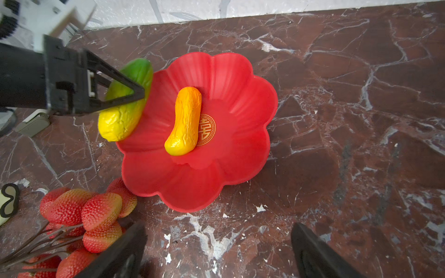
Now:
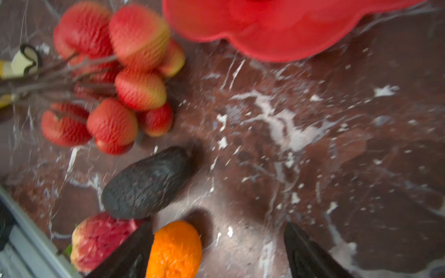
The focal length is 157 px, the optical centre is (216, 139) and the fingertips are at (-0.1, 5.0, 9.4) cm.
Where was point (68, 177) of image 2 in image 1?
out of view
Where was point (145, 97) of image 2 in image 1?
[105, 244]
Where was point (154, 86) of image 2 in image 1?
[111, 236]
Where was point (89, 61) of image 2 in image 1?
[64, 227]
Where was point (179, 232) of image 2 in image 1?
out of view
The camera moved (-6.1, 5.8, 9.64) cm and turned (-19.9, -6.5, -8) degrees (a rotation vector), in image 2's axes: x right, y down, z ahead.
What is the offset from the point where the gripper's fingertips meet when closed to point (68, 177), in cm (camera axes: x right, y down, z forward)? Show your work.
In image 1: out of view, so can't triangulate
Depth ≈ 22.6 cm
Right of the camera ≈ -21.3 cm
Down from the camera ≈ 5.0 cm
Offset = (right, down, depth) - fingertips = (-21.3, 5.0, 22.6) - (-0.1, 5.0, 9.4) = (-21.2, 0.0, 13.2) cm
Is that point where the fingertips would close? no
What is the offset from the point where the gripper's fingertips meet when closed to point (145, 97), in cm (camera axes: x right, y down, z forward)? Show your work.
In image 1: (105, 244)
Lens distortion: small, but non-square pixels can throw off triangulation
Depth ≈ 12.5 cm
Right of the camera ≈ -5.7 cm
Down from the camera ≈ -3.2 cm
Offset = (right, down, depth) - fingertips = (-5.7, -3.2, 12.5) - (-0.1, 5.0, 9.4) = (-5.6, -8.2, 3.1) cm
Is that point where the fingertips would close? no
